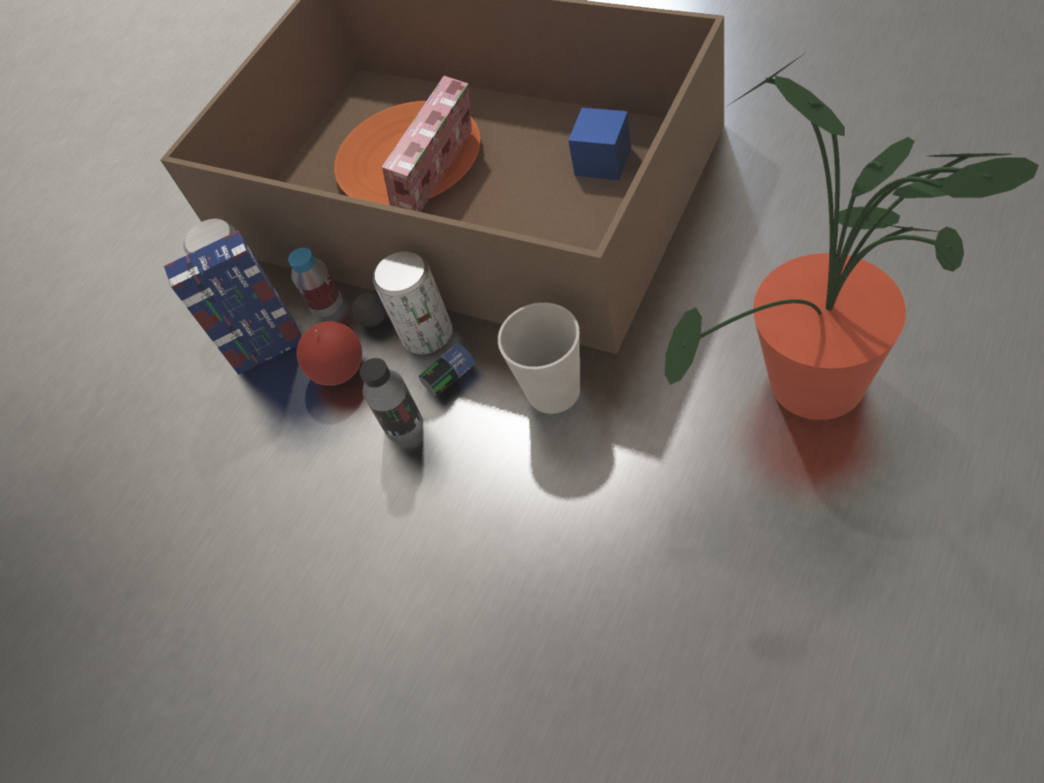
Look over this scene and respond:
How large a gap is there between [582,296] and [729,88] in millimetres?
483

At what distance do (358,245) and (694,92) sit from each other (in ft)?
1.448

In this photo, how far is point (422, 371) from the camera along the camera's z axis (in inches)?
44.23

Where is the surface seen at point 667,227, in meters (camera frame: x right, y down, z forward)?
(0.179, -0.202, 1.141)

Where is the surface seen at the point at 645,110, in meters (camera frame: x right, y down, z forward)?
(0.172, -0.391, 1.288)

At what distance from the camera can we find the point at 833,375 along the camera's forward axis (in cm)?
88.8

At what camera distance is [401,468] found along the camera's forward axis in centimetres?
105.2

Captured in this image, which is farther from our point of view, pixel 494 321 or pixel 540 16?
pixel 540 16

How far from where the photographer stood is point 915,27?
1.300m

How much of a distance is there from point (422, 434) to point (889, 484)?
19.99 inches

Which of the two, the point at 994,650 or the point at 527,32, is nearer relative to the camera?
the point at 994,650

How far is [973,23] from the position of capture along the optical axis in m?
1.282

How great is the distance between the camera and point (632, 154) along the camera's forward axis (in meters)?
1.258

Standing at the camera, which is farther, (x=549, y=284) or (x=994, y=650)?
(x=549, y=284)

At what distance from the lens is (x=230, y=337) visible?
1122 mm

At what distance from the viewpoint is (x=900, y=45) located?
128.5cm

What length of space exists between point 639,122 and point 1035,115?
0.502 meters
